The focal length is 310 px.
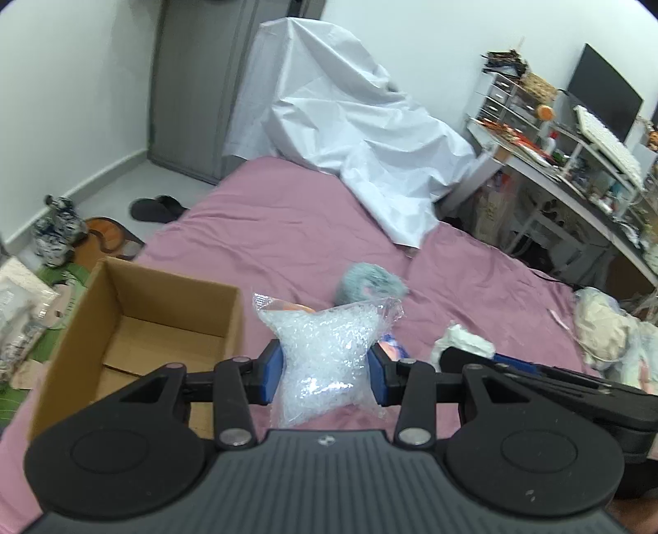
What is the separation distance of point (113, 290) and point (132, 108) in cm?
130.3

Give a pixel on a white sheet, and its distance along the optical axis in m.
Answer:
(362, 123), 0.731 m

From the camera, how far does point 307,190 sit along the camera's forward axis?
1.917ft

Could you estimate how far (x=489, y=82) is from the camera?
682mm

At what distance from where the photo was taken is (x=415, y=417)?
6.7 cm

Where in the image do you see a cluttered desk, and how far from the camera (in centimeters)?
[576,164], 65.2 centimeters

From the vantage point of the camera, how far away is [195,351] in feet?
0.979

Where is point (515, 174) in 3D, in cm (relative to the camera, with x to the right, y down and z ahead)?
(62.0, -32.5, 82.6)

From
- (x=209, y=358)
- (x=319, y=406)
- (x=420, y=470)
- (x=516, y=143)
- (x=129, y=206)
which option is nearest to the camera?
(x=420, y=470)

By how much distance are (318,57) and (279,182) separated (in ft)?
1.273

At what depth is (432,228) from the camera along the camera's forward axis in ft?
1.954

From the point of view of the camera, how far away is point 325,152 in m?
0.662

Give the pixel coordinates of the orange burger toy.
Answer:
(294, 306)

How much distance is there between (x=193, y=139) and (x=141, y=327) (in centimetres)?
122.8

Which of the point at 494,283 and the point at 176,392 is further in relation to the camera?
the point at 494,283

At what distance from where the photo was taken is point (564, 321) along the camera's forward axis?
0.526 m

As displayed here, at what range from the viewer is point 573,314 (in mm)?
537

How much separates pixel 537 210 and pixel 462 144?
39.1 cm

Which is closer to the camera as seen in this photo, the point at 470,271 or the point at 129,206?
the point at 470,271

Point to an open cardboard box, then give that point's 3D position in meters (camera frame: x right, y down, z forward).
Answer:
[136, 329], at (-0.211, 0.062, 0.290)

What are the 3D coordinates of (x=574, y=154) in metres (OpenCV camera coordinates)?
(0.736, -0.354, 0.627)
